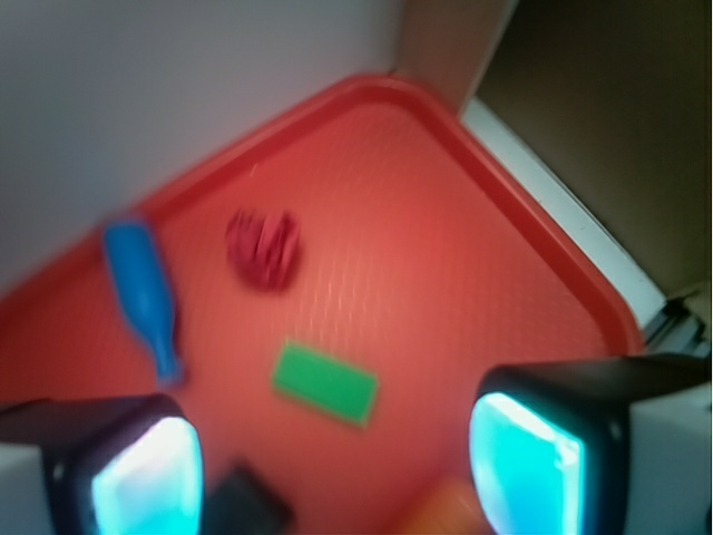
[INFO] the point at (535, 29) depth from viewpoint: 9 inches
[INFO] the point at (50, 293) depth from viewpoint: 10 inches
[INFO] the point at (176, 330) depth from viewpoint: 10 inches
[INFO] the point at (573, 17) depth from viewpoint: 8 inches
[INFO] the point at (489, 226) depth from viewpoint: 11 inches
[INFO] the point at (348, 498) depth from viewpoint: 9 inches
